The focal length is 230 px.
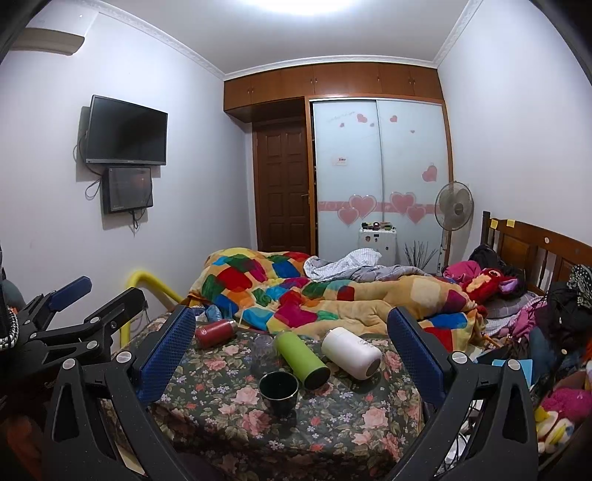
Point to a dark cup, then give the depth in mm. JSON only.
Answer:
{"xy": [278, 393], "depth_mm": 386}

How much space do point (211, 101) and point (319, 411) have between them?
9.216ft

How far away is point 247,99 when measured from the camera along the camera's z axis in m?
2.299

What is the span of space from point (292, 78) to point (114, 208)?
88.36 inches

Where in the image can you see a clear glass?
[263,353]

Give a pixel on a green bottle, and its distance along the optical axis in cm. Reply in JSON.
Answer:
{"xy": [302, 360], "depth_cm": 46.0}

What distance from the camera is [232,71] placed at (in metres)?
2.182

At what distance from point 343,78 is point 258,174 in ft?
5.795

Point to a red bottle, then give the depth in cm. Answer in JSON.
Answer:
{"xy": [215, 334], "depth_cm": 59.0}

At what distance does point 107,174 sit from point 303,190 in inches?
94.56

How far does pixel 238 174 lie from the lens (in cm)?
293.6

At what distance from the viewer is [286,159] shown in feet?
9.837

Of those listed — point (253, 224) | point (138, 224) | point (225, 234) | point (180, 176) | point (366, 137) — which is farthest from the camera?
point (253, 224)

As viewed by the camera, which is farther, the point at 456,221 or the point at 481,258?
the point at 456,221

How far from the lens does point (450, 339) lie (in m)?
0.605

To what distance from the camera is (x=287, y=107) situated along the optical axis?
247.5 cm

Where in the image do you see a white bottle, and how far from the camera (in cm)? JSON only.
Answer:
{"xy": [350, 352], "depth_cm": 44.7}

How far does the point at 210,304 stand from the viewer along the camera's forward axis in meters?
1.038

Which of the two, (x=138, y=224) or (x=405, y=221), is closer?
(x=138, y=224)

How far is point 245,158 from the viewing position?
310.6cm

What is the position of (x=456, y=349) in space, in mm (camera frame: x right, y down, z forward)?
(595, 372, 585)

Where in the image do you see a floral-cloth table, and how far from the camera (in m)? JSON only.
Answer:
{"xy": [348, 418], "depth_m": 0.341}

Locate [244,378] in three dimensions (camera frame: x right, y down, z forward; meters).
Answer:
(-0.106, 0.320, 0.474)
